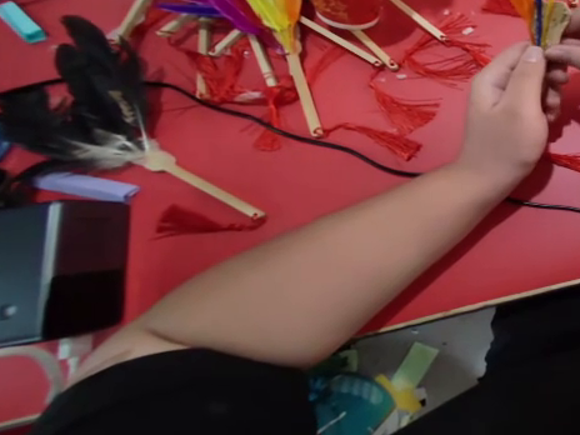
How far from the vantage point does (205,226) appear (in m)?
0.469

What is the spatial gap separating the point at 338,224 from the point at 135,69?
1.031 feet

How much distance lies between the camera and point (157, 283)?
0.494 m

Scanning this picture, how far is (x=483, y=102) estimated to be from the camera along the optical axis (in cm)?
24.6

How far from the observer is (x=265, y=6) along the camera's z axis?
430 millimetres

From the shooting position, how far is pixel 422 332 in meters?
1.071

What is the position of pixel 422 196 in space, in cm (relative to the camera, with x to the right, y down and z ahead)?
(6.9, -1.2, 27.5)

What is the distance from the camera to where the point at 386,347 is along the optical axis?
112.2 cm

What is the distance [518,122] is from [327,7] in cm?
24.3

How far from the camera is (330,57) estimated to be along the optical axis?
42.5 centimetres

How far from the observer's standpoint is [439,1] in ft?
1.209

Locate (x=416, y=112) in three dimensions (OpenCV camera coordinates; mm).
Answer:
(86, -117, 369)

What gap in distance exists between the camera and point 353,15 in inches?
14.76

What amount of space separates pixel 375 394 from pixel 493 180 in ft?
3.262

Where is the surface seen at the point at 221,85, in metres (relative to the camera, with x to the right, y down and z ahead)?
(-0.066, -0.165, 0.478)
